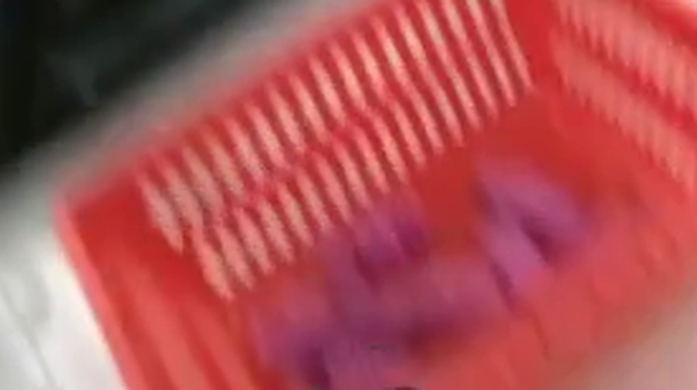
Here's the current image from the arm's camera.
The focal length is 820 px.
The distance of the spot at pixel (470, 49) from the red basket near (660, 51) is about 5.9 cm.
The image puts the spot at pixel (523, 79) at a depth of 23.7 cm.
The distance between the camera and the red basket near (660, 51) comes out to 18.9 cm.
